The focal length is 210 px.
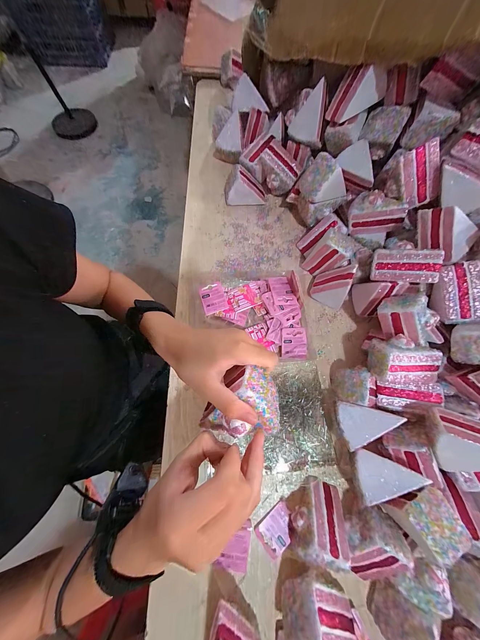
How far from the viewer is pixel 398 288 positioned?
34.4 centimetres

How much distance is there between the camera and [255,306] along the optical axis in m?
0.393

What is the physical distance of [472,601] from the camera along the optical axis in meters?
0.252

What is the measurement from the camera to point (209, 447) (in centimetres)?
19.2

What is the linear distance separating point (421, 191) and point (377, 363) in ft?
0.947

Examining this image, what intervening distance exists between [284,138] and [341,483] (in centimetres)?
64.9

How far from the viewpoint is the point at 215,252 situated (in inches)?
17.54

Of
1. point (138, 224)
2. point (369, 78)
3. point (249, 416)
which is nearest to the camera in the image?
point (249, 416)

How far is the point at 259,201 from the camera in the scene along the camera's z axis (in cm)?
47.3

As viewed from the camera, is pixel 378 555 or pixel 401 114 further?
pixel 401 114

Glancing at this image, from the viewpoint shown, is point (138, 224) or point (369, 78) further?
point (138, 224)

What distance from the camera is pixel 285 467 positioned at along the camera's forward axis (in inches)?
13.09

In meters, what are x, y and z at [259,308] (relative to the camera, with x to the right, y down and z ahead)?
(0.037, -0.022, 0.394)

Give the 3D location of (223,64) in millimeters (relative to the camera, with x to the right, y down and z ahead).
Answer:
(-44, -665, 552)

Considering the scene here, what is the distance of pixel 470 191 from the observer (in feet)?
0.986

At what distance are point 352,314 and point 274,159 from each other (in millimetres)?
345

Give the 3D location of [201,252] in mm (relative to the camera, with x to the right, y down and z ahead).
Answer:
(-82, -143, 448)

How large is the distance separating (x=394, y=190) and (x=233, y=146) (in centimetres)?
36.9

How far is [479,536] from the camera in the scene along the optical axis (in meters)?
0.262

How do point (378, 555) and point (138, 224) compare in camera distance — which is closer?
point (378, 555)

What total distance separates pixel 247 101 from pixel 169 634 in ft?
3.044

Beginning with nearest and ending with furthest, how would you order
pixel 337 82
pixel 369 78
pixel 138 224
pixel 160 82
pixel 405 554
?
pixel 405 554 < pixel 369 78 < pixel 337 82 < pixel 138 224 < pixel 160 82

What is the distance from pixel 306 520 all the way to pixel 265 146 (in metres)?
0.649
